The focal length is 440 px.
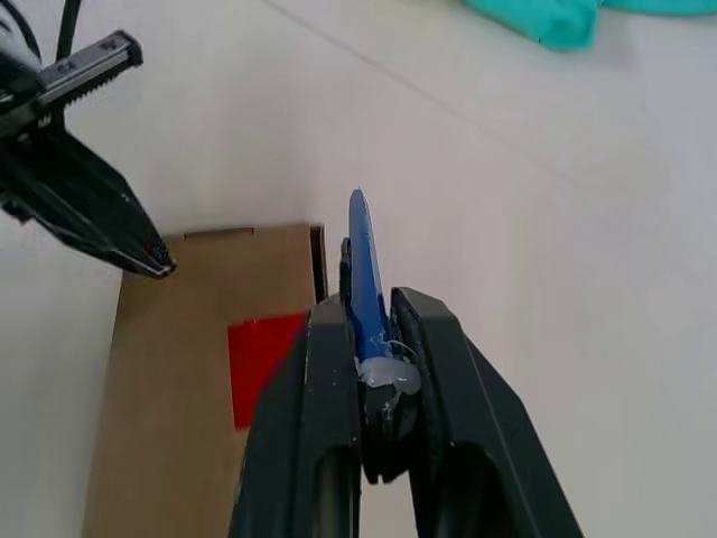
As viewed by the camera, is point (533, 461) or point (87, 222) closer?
point (533, 461)

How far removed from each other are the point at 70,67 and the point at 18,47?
0.017 metres

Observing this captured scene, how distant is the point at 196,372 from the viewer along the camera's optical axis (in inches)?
7.32

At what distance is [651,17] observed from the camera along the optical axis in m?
0.428

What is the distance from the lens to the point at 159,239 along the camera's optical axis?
0.171 metres

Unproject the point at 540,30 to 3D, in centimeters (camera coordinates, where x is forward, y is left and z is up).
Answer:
(39.2, -17.1, 21.4)

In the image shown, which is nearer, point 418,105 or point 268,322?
point 268,322

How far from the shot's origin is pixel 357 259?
0.099 m

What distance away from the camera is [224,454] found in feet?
0.560

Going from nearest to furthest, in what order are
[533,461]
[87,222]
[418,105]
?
[533,461]
[87,222]
[418,105]

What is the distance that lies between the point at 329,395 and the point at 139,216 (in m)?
0.140

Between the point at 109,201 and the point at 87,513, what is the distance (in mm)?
117

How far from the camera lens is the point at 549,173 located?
32.6cm

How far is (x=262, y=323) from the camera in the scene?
0.194 metres

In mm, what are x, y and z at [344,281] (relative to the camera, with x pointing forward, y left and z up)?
(95, 1, -3)

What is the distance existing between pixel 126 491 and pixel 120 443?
0.018 metres

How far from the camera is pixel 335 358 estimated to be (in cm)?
6.8

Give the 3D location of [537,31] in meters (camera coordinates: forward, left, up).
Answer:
(0.393, -0.168, 0.214)

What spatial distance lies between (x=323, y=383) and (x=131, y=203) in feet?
0.470

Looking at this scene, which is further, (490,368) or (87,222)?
(87,222)

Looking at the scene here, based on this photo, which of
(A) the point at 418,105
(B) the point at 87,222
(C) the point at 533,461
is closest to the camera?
(C) the point at 533,461

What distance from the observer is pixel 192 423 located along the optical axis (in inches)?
6.98

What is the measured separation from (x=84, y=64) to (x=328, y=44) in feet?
0.914
